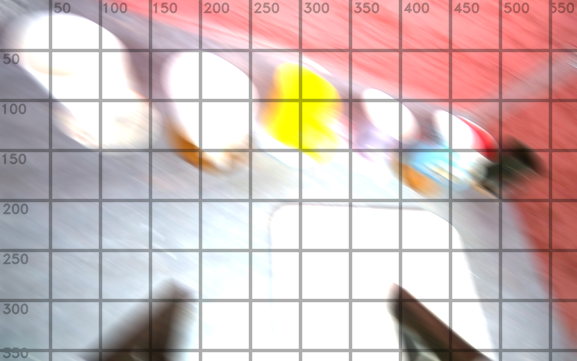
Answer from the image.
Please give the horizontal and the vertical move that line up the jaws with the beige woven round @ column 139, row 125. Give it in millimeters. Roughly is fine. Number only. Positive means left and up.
(218, 18)
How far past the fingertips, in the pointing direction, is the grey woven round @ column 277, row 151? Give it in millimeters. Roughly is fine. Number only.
287
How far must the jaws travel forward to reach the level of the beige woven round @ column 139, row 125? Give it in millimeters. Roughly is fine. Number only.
241
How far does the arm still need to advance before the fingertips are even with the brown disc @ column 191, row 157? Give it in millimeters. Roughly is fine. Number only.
226
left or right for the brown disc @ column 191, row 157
left
